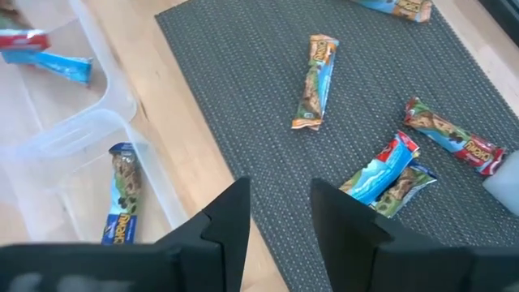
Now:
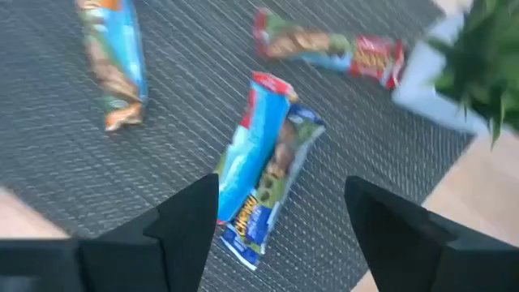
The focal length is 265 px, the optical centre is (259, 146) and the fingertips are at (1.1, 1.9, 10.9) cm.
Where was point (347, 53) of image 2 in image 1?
[463, 141]
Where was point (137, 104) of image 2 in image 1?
[319, 120]
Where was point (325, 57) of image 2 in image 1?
[446, 138]
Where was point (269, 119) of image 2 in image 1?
[399, 162]
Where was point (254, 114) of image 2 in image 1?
[390, 155]
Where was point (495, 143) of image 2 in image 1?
out of view
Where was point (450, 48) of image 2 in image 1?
out of view
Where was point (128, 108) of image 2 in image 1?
[312, 120]
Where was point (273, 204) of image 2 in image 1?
[387, 214]
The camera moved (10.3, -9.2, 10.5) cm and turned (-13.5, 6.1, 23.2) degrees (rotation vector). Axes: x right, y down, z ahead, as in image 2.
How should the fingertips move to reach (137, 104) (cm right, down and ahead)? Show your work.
In image 1: (319, 120)
Lens distortion: small
Without the rotation = (319, 120) rotated by (13.5, -6.1, -23.2) degrees = (265, 39)
Shift in x = 265 - 137 = 128 px
Pixels from centre = 265 - 259 = 6 px
Depth = (focal length * move right - pixels from centre * move ahead) / shift = (265 * 10.3 - 6 * 10.5) / 128 = (2729.5 - 63) / 128 = 2666.5 / 128 = 20.8 cm
Right of the camera = (x - centre x) * depth / focal length = (137 - 259) * 20.8 / 265 = -9.6 cm
Down from the camera = (y - centre y) * depth / focal length = (104 - 146) * 20.8 / 265 = -3.3 cm
Offset = (right, down, depth) - fingertips = (-9.6, -3.3, 20.8) - (1.1, 1.9, 10.9) = (-10.7, -5.2, 9.9) cm
Between the fingers? no
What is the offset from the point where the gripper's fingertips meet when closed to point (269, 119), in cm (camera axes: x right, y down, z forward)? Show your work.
In image 1: (399, 162)
Lens distortion: small
Without the rotation = (399, 162) rotated by (13.5, -6.1, -23.2) degrees = (352, 51)
Shift in x = 352 - 269 = 83 px
Pixels from centre = 352 - 259 = 93 px
Depth = (focal length * move right - pixels from centre * move ahead) / shift = (265 * 10.3 - 93 * 10.5) / 83 = (2729.5 - 976.5) / 83 = 1753 / 83 = 21.1 cm
Right of the camera = (x - centre x) * depth / focal length = (269 - 259) * 21.1 / 265 = 0.8 cm
Down from the camera = (y - centre y) * depth / focal length = (119 - 146) * 21.1 / 265 = -2.1 cm
Offset = (right, down, depth) - fingertips = (0.8, -2.1, 21.1) - (1.1, 1.9, 10.9) = (-0.3, -4.0, 10.2) cm
Between the fingers? no
